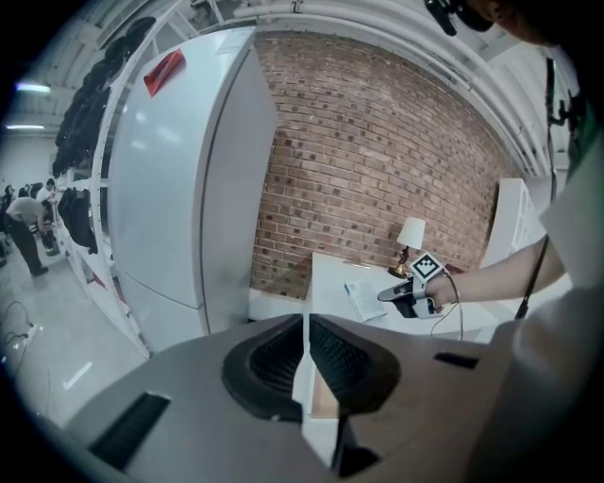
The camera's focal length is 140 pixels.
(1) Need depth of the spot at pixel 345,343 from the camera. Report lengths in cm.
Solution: ~6.4 cm
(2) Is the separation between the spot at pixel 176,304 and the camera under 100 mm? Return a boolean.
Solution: false
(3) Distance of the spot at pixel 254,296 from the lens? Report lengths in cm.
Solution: ~99.8 cm
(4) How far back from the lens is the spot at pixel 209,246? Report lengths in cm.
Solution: ~38.5 cm
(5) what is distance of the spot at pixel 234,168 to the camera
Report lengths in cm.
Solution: ~41.8 cm
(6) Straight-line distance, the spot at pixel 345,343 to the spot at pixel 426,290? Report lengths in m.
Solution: ~0.338 m
